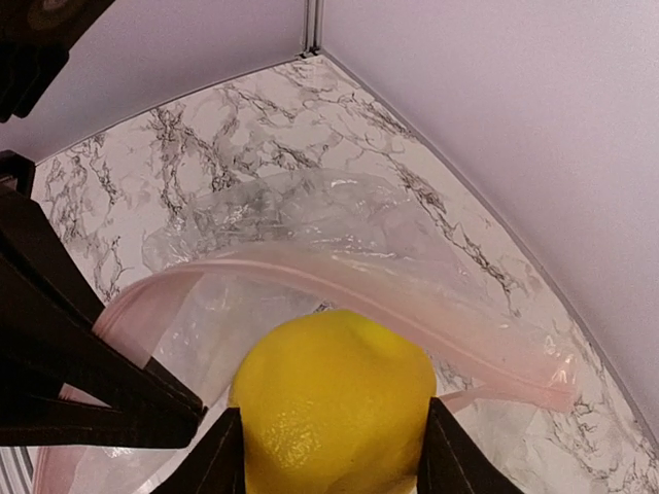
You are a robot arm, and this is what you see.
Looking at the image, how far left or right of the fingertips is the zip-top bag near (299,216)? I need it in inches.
Left by 1.1 inches.
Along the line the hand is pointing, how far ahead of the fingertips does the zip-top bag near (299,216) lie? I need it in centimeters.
36.9 centimeters.
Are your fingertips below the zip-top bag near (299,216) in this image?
Yes.
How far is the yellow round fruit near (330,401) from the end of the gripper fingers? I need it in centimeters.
2.1 centimeters.
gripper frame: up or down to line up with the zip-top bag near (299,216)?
Down.
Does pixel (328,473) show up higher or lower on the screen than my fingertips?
Lower.
